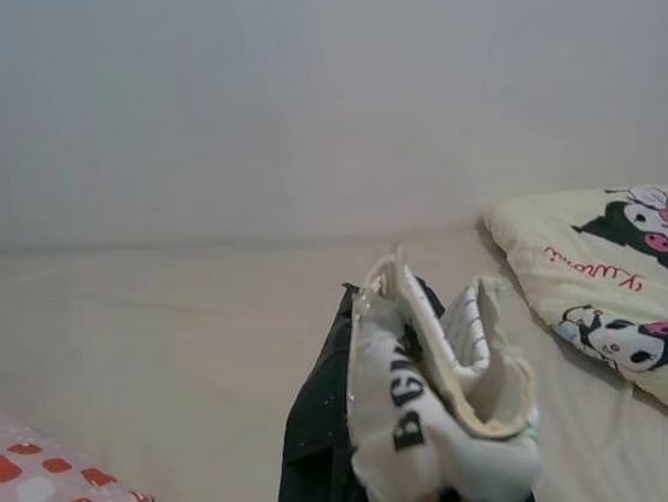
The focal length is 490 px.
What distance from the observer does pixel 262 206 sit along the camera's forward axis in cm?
92.6

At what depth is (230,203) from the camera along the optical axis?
91.4cm

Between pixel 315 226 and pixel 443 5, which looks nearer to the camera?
pixel 443 5

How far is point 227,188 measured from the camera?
2.952ft

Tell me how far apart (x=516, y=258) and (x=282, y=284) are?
397 mm

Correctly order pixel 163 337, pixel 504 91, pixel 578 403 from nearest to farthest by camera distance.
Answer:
pixel 578 403, pixel 163 337, pixel 504 91

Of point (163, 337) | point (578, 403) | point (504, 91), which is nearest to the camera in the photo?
point (578, 403)

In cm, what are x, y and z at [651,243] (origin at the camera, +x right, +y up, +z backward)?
(54.1, 1.3, -83.5)

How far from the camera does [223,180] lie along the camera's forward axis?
2.923 feet

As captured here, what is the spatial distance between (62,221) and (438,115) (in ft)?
2.339

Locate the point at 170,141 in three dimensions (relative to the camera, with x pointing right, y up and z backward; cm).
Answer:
(-28.2, 18.8, -84.6)

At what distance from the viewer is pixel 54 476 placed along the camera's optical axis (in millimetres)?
388

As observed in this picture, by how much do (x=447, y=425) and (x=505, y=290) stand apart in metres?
0.808

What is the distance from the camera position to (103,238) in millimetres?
922

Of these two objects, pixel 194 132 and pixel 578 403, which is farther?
pixel 194 132

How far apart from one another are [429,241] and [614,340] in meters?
0.394

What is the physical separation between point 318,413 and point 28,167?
944 millimetres

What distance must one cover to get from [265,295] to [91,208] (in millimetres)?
372

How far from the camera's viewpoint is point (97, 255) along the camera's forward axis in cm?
91.0

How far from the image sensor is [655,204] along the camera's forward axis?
897 millimetres

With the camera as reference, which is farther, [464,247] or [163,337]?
[464,247]

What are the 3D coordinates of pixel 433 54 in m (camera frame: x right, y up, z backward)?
(0.169, 0.334, -0.836)

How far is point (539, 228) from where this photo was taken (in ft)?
2.783
